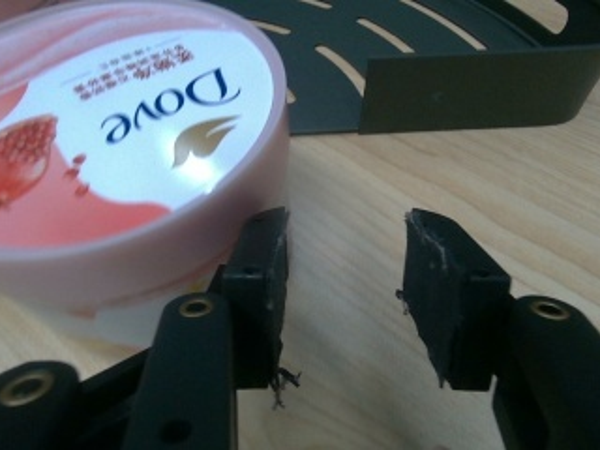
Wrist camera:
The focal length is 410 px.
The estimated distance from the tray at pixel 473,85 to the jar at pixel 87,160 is 15.3 centimetres.
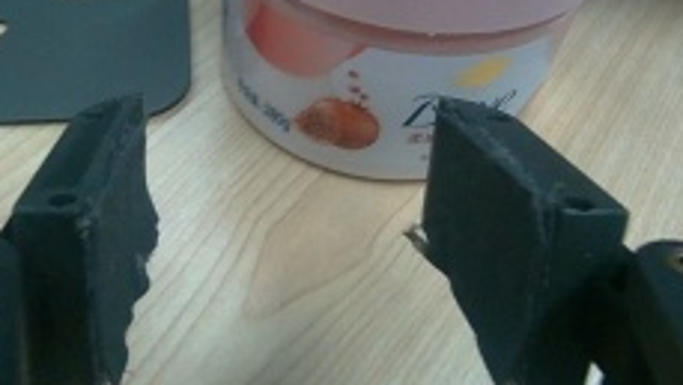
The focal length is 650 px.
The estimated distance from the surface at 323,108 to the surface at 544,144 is 7.5 centimetres.
